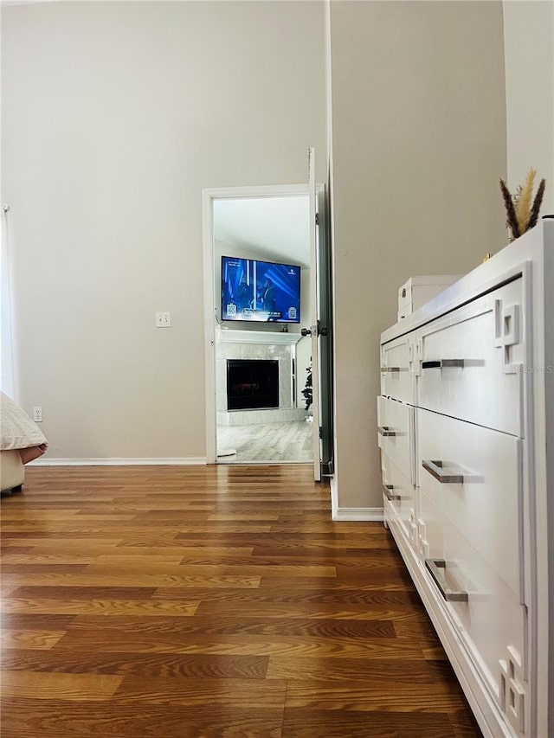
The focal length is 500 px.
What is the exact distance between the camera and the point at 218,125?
3766 mm

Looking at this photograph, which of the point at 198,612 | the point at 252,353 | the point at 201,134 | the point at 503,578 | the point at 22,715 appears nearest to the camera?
the point at 503,578

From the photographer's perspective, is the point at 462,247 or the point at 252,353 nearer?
the point at 462,247

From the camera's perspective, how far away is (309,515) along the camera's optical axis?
228 centimetres

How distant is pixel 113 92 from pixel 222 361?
3448 mm

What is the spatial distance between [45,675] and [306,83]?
387cm

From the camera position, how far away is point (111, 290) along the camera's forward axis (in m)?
3.87

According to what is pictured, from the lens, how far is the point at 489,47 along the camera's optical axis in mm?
2020

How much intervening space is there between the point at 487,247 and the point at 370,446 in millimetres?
952

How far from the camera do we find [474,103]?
2043 millimetres

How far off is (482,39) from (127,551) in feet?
7.98

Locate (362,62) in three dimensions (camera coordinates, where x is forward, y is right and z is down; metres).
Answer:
(2.09, 0.35, -1.27)

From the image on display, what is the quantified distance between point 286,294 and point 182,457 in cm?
403

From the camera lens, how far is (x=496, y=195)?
2.04 metres

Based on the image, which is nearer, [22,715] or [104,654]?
[22,715]

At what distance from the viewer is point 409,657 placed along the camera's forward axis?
1.10m

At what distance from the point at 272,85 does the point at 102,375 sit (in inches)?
98.8

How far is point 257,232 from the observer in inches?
255

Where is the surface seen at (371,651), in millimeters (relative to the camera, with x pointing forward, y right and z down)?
(1129, 212, 634)

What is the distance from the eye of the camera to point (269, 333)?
710 centimetres

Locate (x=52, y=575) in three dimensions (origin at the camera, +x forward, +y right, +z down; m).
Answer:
(1.65, -0.73, 0.68)

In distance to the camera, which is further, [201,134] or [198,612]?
[201,134]

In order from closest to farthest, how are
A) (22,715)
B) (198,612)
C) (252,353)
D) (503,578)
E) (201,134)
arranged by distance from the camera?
(503,578)
(22,715)
(198,612)
(201,134)
(252,353)
